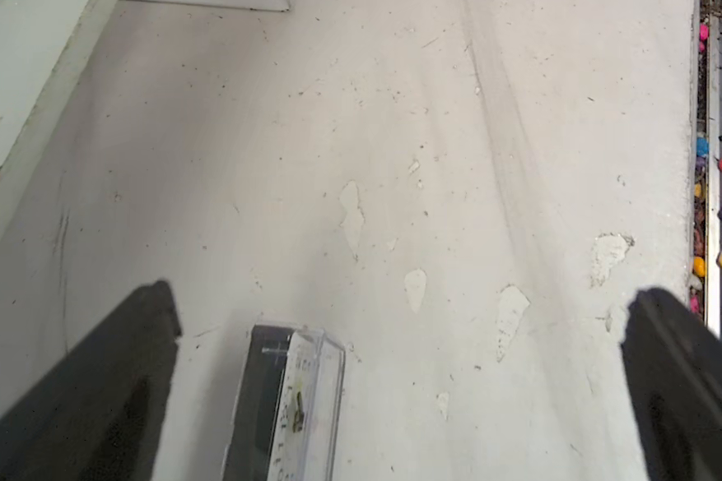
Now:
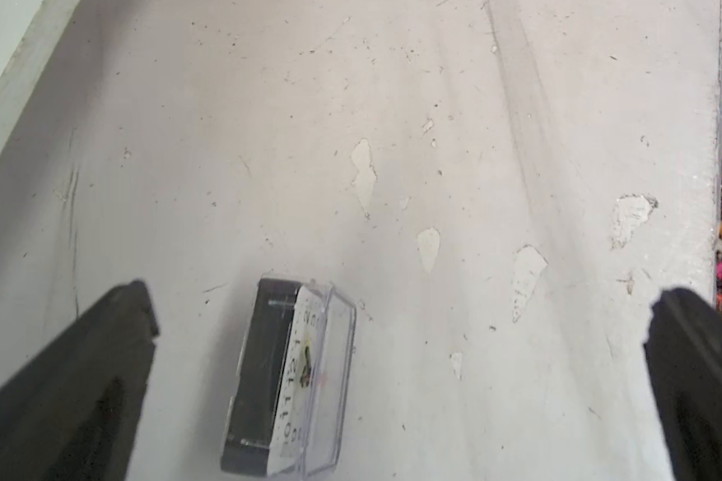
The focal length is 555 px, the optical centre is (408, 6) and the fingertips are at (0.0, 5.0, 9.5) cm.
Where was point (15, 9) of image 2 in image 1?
[26, 76]
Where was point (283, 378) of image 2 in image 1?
[277, 424]
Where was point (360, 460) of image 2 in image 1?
out of view
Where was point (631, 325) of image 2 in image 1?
[610, 361]
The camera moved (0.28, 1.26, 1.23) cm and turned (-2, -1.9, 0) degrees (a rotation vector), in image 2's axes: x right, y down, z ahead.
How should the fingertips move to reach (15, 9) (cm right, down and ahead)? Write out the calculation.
Match in image 1: (26, 76)
Lens distortion: small, but non-square pixels can throw off triangulation
Depth ≈ 15.2 cm
Right of the camera = (x − centre x) × depth / focal length = (15 − 408) × 15.2 / 555 = -10.8 cm
Down from the camera = (y − centre y) × depth / focal length = (9 − 6) × 15.2 / 555 = 0.1 cm
From the fingertips = (right, down, depth) − fingertips = (-10.8, 0.1, 15.2) − (0.0, 5.0, 9.5) = (-10.8, -4.9, 5.7) cm
Would closing now pinch that exact spot? no
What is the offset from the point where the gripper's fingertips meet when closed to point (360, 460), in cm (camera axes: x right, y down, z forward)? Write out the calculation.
Match in image 1: out of view, so can't triangulate
Depth ≈ 22.6 cm
Right of the camera ≈ -2.0 cm
Down from the camera ≈ 17.4 cm
From the fingertips = (right, down, depth) − fingertips = (-2.0, 17.4, 22.6) − (0.0, 5.0, 9.5) = (-2.0, 12.4, 13.1) cm
Would closing now pinch that exact spot? no
